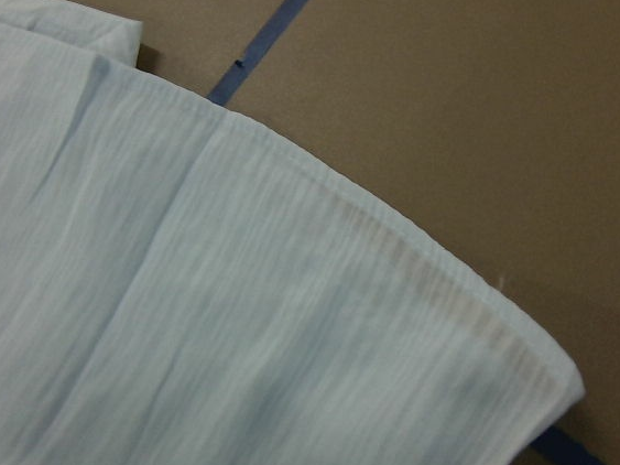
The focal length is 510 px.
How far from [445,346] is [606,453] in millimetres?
53

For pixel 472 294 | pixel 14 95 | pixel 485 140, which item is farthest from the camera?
pixel 14 95

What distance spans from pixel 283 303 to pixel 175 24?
5.65 inches

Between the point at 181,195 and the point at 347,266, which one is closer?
the point at 347,266

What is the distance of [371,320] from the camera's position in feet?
0.561

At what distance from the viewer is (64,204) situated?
21.1 centimetres

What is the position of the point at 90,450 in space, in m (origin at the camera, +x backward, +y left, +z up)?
(-0.178, 0.076, -0.076)

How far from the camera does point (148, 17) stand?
240 mm

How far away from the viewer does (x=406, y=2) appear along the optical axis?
0.208 m

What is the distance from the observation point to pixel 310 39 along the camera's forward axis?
0.214 meters

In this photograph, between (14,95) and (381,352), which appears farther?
(14,95)

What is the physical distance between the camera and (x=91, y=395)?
184 mm

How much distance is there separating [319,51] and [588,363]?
151 mm

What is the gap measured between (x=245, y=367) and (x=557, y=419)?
0.100 m

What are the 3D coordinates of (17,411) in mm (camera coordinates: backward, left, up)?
(-188, 108, -66)

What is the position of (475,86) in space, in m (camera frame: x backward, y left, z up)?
(-0.190, -0.062, 0.055)

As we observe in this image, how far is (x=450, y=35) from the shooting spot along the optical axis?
0.199 metres

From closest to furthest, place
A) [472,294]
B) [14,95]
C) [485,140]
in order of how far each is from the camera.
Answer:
[472,294] < [485,140] < [14,95]

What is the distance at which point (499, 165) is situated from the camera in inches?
7.07

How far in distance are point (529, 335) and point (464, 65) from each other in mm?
103

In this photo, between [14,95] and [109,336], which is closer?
[109,336]

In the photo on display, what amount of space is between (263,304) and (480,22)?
0.450 feet

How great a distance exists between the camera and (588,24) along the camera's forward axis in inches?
7.36
